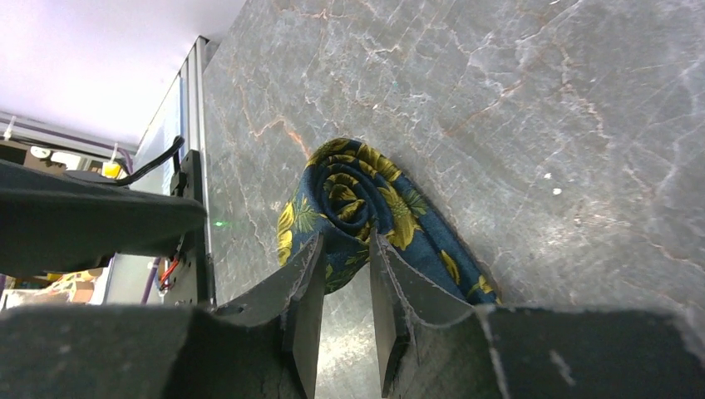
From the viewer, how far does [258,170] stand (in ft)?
1.06

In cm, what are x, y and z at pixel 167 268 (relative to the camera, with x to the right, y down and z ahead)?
(-20.6, 7.6, 40.2)

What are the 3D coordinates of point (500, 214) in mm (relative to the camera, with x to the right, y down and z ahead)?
(65, 6, 156)

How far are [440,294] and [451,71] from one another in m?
0.14

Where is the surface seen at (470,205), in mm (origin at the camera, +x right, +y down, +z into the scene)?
(56, 2, 167)

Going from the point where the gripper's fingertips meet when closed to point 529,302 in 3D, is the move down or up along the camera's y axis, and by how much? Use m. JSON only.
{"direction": "down", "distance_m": 0.023}

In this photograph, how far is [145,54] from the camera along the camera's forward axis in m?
0.55

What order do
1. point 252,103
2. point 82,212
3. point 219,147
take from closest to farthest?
point 82,212
point 252,103
point 219,147

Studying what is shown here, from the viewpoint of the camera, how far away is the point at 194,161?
0.43 m

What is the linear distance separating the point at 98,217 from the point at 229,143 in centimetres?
27.4

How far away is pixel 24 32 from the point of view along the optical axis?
474mm

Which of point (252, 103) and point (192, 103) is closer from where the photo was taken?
point (252, 103)

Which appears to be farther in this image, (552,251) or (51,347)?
(552,251)

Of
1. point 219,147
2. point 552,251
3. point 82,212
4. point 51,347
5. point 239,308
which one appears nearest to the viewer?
point 51,347

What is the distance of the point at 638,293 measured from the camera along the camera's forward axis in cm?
11.7

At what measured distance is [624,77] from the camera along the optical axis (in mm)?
132

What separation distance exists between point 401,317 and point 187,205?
101 mm

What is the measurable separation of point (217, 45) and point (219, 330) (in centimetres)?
57.8

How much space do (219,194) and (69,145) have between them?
0.44 m

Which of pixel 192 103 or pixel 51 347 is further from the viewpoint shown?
pixel 192 103

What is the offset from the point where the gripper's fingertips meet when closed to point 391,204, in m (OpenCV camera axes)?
(0.022, -0.015, 0.033)

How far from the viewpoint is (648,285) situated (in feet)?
0.38

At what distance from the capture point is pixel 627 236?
122 millimetres

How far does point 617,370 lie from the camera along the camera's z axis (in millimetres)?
31

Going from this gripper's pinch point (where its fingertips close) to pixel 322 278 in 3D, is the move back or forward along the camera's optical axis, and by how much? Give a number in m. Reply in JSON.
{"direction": "back", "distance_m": 0.018}

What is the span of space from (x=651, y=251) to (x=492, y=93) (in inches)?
3.60

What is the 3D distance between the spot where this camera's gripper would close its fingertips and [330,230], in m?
0.009
